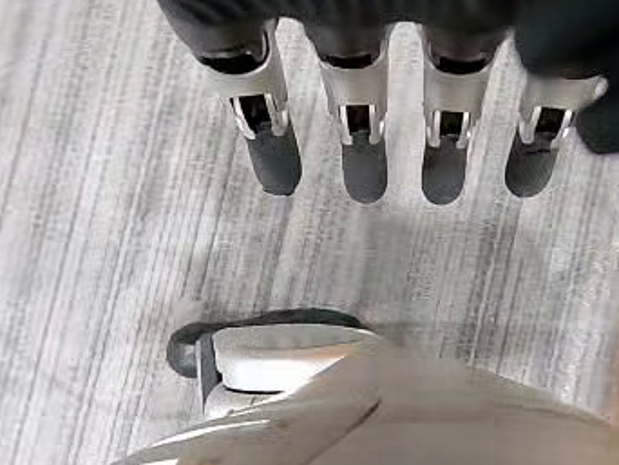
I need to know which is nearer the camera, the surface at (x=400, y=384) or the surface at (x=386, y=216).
surface at (x=400, y=384)
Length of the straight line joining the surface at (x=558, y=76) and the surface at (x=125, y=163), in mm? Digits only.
569
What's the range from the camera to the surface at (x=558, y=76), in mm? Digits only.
79
